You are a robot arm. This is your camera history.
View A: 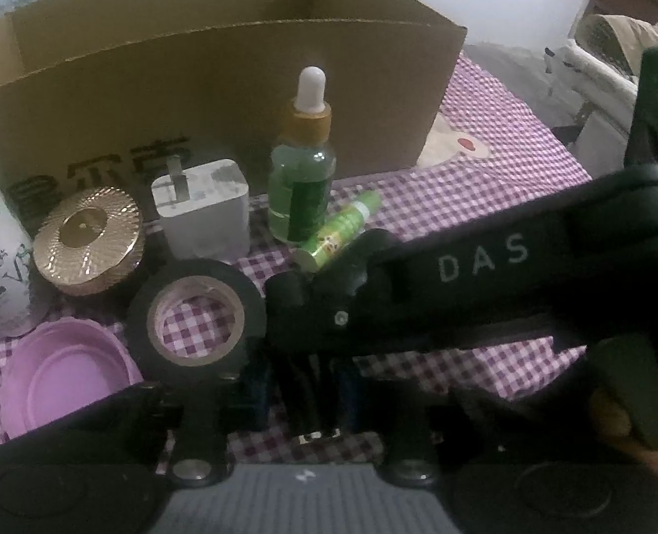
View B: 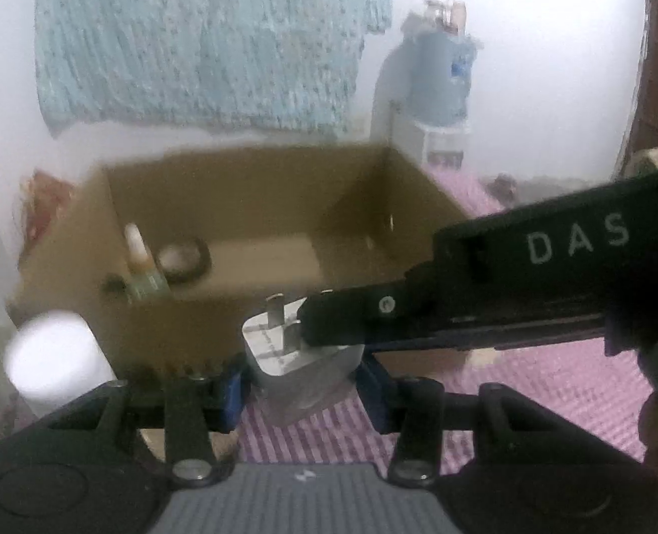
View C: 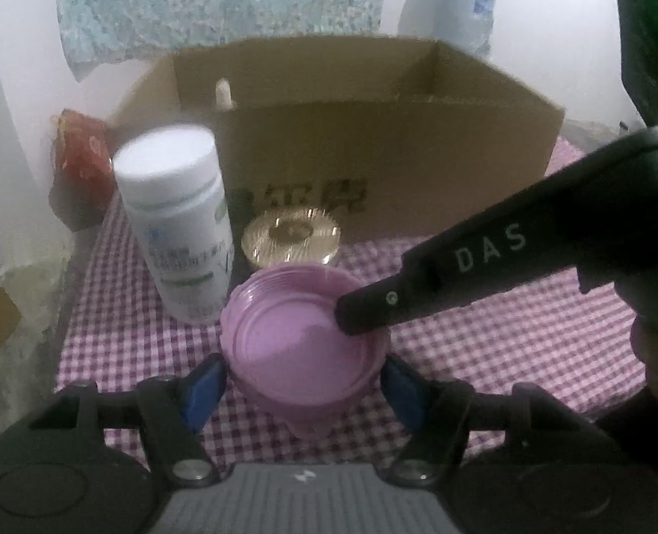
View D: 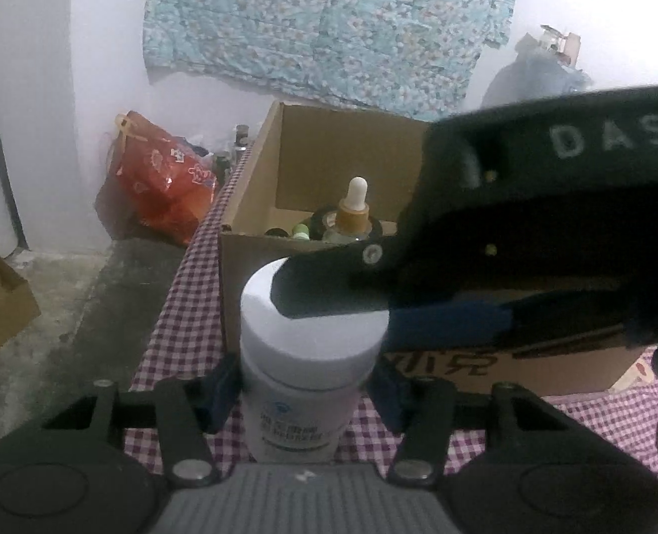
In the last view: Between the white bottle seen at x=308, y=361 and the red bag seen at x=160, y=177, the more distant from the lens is the red bag.
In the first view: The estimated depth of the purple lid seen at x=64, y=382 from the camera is 0.14 m.
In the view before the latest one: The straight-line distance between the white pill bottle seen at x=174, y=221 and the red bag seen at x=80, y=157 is 0.97 m.
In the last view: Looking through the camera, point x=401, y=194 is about 0.38 m away.
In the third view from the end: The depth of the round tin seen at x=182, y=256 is 0.38 m.
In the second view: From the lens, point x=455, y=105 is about 1.35 m away.
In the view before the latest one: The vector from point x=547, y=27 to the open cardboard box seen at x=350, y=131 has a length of 1.94 m.
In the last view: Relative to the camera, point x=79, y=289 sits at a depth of 0.92 m.
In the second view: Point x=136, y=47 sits 1.06 m from the camera.
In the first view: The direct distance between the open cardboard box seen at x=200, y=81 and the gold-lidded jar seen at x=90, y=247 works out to 0.09 m.
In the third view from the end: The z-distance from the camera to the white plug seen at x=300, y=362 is 0.12 m.
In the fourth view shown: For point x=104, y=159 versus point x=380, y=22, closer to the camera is point x=104, y=159.
